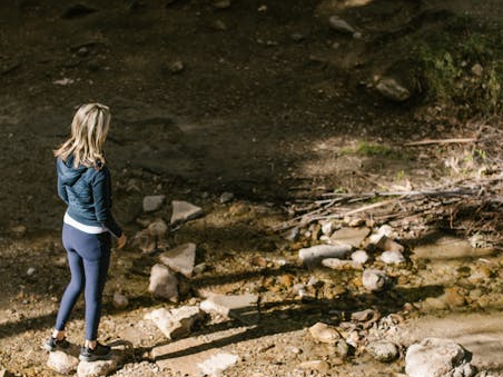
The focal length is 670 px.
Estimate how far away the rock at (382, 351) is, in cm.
434.8
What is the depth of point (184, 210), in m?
5.824
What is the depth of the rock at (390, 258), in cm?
532.4
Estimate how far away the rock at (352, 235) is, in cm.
558.6
